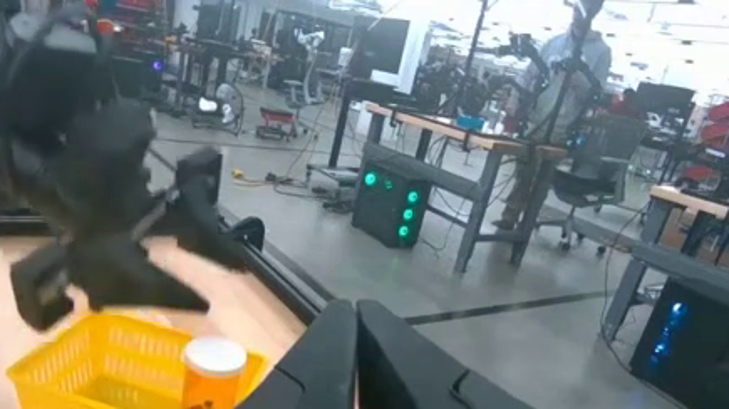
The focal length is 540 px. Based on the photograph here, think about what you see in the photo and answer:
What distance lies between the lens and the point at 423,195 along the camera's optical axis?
3.718m

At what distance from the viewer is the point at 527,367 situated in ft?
8.511

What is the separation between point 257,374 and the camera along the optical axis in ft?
1.319

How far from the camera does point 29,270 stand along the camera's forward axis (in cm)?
28.5

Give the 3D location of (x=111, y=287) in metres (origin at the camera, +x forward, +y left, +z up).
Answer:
(0.330, 0.164, -0.054)

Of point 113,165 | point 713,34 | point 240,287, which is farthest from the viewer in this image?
point 713,34

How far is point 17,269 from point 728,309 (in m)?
2.824

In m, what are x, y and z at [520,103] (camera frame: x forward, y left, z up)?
(3.681, -0.985, 0.646)

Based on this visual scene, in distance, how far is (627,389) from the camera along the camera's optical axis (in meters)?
2.633

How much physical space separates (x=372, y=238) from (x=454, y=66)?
1.268m

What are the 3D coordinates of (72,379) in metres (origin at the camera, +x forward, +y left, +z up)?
(0.377, 0.221, -0.133)

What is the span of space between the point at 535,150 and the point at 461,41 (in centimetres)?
85.6

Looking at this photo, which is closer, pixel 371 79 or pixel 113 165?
pixel 113 165

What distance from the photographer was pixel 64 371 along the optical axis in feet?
1.207

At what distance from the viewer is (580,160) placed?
151.93 inches

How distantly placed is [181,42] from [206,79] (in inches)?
14.34

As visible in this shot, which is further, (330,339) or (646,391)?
(646,391)

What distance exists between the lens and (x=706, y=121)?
160.79 inches

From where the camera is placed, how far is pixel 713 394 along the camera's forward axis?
246.9 cm

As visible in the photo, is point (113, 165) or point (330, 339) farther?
point (113, 165)

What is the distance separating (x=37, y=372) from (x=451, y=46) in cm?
363.6

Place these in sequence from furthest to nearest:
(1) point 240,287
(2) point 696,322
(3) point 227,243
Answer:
1. (2) point 696,322
2. (1) point 240,287
3. (3) point 227,243

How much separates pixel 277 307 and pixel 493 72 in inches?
130.32
